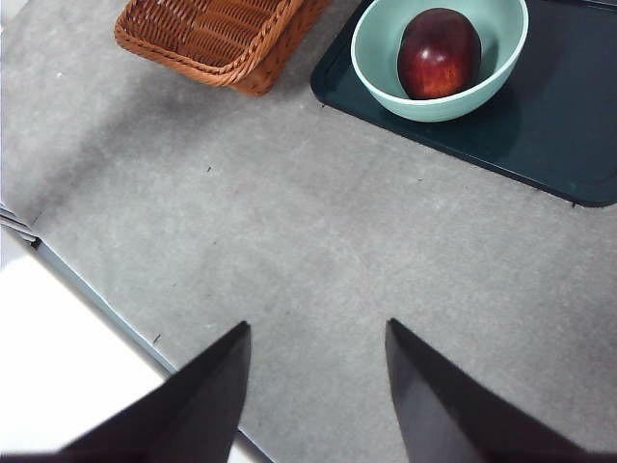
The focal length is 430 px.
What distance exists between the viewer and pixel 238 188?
0.390m

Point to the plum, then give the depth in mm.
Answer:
(439, 52), 297 mm

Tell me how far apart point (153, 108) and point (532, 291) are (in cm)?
40.0

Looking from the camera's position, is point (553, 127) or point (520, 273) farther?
point (553, 127)

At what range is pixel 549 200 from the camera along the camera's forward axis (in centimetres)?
29.5

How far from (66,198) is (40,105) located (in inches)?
6.30

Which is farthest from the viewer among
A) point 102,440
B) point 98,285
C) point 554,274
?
point 98,285

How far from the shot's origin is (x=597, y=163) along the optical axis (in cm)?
29.0

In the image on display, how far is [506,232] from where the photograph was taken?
11.71 inches

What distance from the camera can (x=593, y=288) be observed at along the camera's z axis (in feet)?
0.880

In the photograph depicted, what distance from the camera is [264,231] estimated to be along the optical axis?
0.364 m

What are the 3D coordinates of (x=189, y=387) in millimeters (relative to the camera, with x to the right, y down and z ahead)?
(-25, 31, 85)

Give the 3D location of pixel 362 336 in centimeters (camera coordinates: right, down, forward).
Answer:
(3.2, 7.5, 30.6)

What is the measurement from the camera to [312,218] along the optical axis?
0.352 metres

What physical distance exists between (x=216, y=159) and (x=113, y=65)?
0.222 metres

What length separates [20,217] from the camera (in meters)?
0.477

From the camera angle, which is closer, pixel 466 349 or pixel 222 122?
pixel 466 349

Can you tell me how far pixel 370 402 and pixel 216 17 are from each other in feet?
1.349
